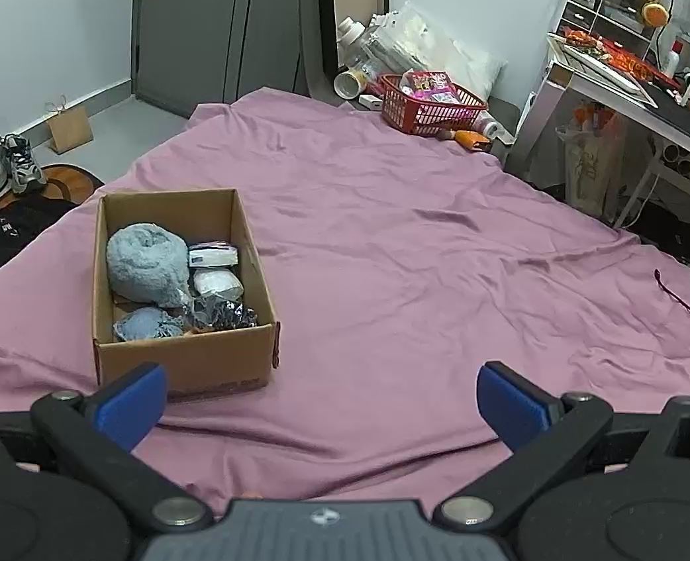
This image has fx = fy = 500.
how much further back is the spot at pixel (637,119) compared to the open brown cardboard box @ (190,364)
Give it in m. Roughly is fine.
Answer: 0.31 meters
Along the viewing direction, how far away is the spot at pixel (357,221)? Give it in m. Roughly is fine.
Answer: 0.67 meters
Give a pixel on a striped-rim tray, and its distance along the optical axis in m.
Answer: Not in the image
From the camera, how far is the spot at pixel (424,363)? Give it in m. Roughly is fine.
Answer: 0.52 meters
